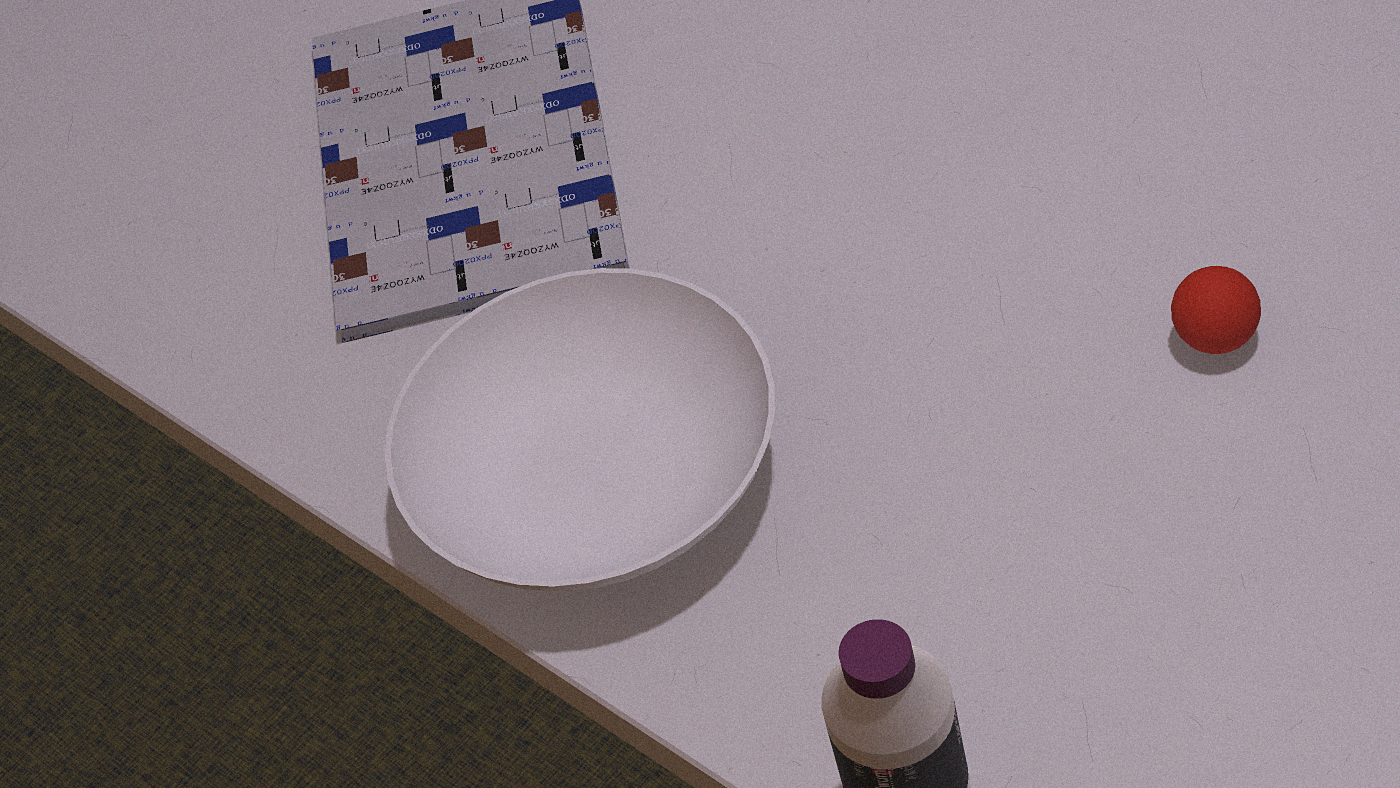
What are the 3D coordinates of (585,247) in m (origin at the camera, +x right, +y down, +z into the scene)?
(-0.060, -0.077, 1.378)

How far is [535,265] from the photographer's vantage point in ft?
4.516

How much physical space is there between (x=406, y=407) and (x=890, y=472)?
241 mm

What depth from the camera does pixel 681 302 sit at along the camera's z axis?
1307mm

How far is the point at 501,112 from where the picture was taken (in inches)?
57.19

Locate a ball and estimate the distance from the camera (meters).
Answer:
[1216,309], 1.241 meters

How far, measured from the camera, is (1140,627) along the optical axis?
1.185m

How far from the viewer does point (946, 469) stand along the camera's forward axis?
4.132 feet

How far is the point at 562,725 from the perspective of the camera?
205.9 cm

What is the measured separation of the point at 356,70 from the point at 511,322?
24.9 centimetres

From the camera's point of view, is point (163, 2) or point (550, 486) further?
point (163, 2)

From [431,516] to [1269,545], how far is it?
0.397m

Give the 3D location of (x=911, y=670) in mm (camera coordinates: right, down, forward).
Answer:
(86, 113, 1062)

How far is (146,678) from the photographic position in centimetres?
216.1

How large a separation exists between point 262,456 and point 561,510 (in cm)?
17.1

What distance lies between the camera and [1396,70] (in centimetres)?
136.6

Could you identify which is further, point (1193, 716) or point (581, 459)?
point (581, 459)

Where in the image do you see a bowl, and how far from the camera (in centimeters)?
[580, 429], 131.1 centimeters

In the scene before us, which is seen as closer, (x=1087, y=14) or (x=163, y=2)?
(x=1087, y=14)
